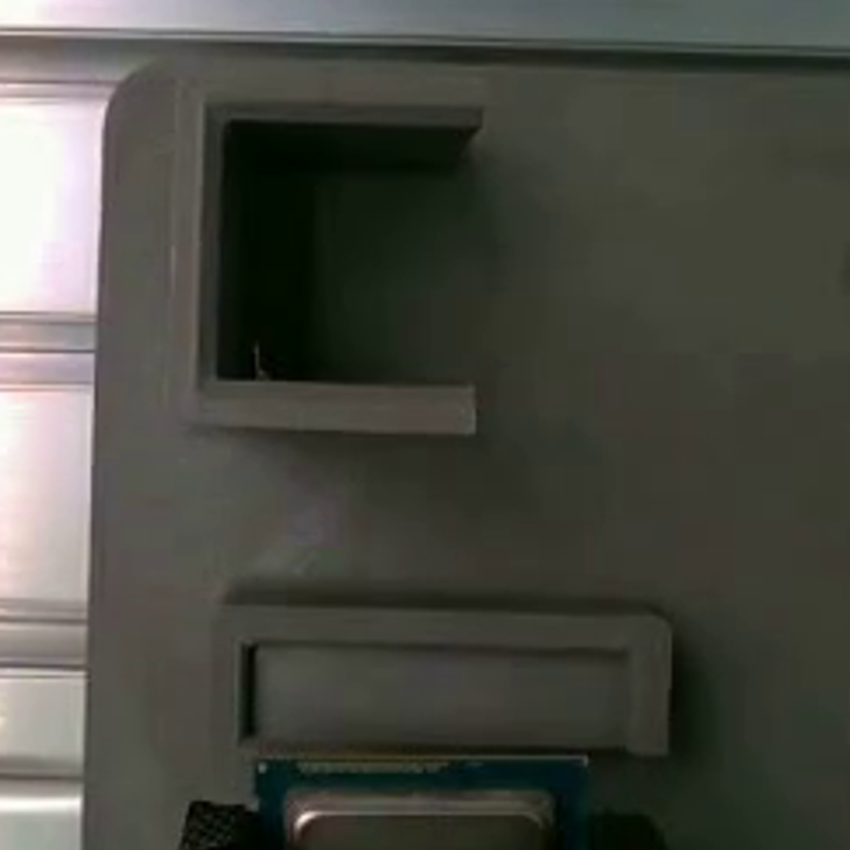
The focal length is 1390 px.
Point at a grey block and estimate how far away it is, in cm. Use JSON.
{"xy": [393, 680], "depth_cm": 17.6}
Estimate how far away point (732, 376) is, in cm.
18.7
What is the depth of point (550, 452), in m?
0.186
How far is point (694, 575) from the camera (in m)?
0.186
